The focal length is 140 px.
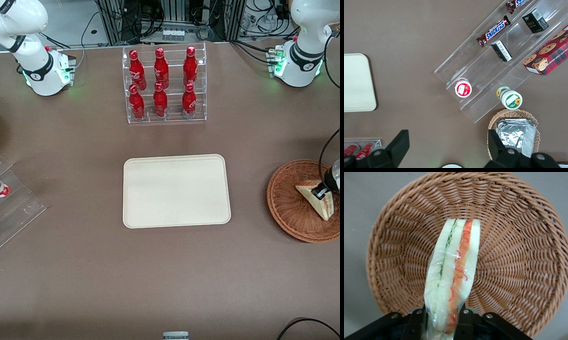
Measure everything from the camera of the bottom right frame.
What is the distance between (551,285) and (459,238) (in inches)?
6.04

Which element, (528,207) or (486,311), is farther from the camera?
(486,311)

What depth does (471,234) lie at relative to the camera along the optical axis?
0.166 m

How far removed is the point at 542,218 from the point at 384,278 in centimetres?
24.8

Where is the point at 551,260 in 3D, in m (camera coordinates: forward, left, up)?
(0.193, -0.136, -0.004)

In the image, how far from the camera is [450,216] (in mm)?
220

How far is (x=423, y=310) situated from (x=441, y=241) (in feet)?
0.259

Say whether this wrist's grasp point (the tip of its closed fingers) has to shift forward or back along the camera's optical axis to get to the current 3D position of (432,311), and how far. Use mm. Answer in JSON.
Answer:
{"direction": "back", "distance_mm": 35}

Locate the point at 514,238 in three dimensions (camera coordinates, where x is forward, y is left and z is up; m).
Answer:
(0.221, -0.095, 0.032)

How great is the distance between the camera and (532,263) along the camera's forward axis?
22.6cm

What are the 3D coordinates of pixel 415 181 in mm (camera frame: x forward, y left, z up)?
(169, 52, 96)

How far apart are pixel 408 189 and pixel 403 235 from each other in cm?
7.4

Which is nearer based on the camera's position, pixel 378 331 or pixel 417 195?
pixel 378 331

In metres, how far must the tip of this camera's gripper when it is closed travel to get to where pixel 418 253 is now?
0.108

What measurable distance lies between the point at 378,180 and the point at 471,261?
205 millimetres

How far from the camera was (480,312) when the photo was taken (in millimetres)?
257

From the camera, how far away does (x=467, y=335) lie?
83 millimetres

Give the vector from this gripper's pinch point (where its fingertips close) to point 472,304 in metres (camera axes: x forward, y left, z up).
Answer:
(0.091, -0.041, -0.035)

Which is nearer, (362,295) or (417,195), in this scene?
(417,195)

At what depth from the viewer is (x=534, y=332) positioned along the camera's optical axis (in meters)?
0.210

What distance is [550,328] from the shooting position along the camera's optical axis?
0.274 metres

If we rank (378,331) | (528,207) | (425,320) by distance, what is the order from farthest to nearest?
1. (528,207)
2. (425,320)
3. (378,331)

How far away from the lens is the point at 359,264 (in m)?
0.258

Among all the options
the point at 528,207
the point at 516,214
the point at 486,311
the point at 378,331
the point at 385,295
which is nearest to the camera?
the point at 378,331

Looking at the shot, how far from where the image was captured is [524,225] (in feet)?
0.667

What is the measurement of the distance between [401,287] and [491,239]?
0.178m

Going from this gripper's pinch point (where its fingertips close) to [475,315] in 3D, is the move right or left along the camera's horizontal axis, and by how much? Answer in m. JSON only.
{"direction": "right", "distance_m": 0.028}
